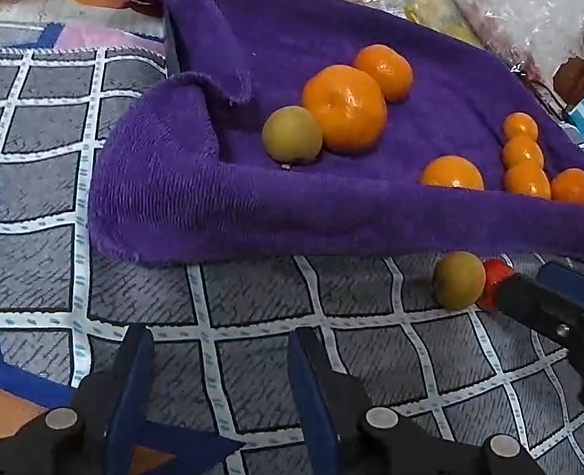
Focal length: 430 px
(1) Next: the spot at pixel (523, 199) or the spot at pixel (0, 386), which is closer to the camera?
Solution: The spot at pixel (0, 386), by the look of it.
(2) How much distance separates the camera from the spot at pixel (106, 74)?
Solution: 19.1 cm, roughly.
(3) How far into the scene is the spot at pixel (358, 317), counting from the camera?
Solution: Depth: 15.9 cm.
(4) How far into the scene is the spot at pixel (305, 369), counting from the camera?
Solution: 10.0 cm, roughly.
